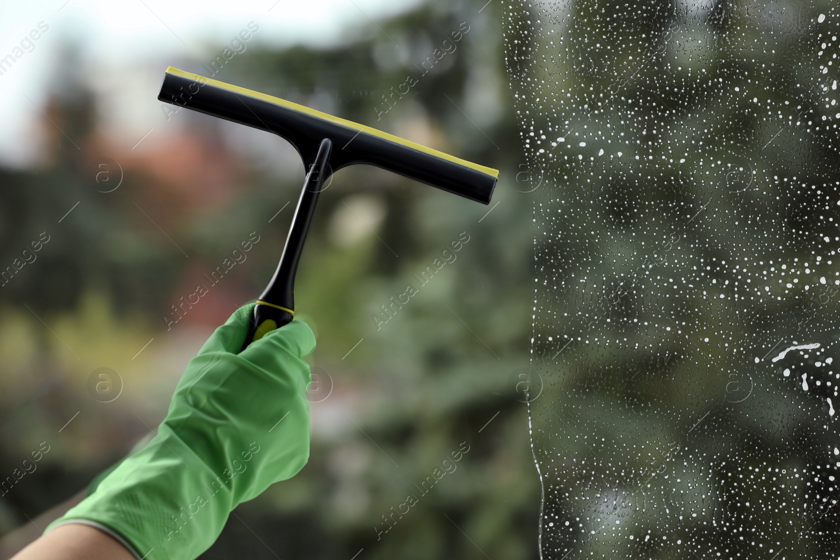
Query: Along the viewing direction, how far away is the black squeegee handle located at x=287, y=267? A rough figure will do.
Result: around 42cm
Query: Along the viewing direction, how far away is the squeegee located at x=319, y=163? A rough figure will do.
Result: around 43cm
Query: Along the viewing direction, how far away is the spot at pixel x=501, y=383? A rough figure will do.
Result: around 57cm
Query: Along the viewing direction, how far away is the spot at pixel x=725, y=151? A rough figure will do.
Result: around 54cm
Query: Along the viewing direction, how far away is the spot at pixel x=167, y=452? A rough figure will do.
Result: around 40cm
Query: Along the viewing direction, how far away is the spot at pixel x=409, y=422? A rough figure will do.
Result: around 58cm
